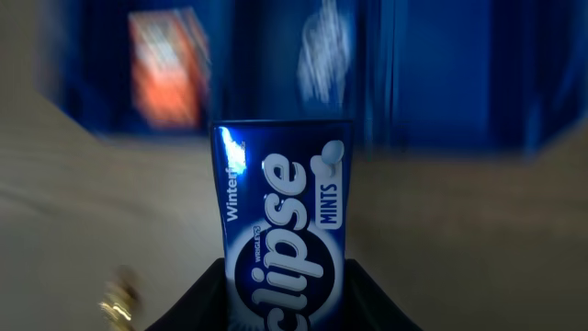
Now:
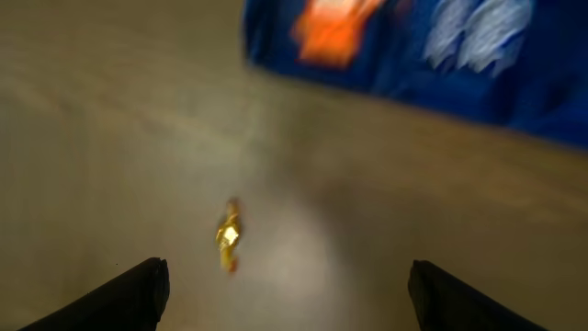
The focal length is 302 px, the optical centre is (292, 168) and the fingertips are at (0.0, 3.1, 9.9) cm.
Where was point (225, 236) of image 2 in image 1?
[111, 314]
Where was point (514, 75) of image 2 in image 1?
[362, 97]
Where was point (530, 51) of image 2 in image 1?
[373, 70]
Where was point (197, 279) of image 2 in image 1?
out of view
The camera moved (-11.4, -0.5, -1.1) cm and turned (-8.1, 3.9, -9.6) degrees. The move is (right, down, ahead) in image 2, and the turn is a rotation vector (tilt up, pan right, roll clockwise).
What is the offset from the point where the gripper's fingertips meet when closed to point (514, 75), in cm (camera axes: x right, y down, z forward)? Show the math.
In image 1: (362, 97)
Lens distortion: small
Without the rotation = (362, 97) rotated by (8.1, -3.9, 9.6) degrees = (358, 63)
Parallax in x = 358 - 514 = -156 px
Pixels from centre = 358 - 292 = 66 px
Depth = (focal length * move right - pixels from centre * move ahead) / parallax = (302 * (-11.4) - 66 * (-1.1)) / (-156) = (-3442.8 - (-72.6)) / (-156) = -3370.2 / (-156) = 21.6 cm
Right of the camera ~ 16.1 cm
Down from the camera ~ -6.7 cm
Offset = (right, down, depth) - fingertips = (16.1, -6.7, 21.6) - (0.0, 3.1, 9.9) = (16.1, -9.8, 11.7) cm
Would the fingertips close on that exact spot? no
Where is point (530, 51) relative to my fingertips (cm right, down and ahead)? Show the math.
In image 1: (373, 70)
Lens distortion: small
Without the rotation = (373, 70) rotated by (8.1, -3.9, 9.6) degrees = (374, 37)
Parallax in x = 374 - 530 = -156 px
Pixels from centre = 374 - 292 = 82 px
Depth = (focal length * move right - pixels from centre * move ahead) / parallax = (302 * (-11.4) - 82 * (-1.1)) / (-156) = (-3442.8 - (-90.2)) / (-156) = -3352.6 / (-156) = 21.5 cm
Right of the camera ~ 17.2 cm
Down from the camera ~ -8.5 cm
Offset = (right, down, depth) - fingertips = (17.2, -8.5, 21.5) - (0.0, 3.1, 9.9) = (17.2, -11.6, 11.6) cm
Would the fingertips close on that exact spot? no
